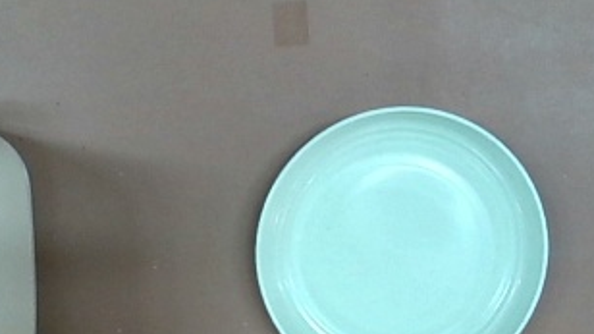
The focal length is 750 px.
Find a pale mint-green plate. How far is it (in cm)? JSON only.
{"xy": [404, 228], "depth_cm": 52.4}
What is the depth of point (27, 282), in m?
0.510
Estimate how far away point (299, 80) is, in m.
0.518
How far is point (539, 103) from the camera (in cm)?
51.5
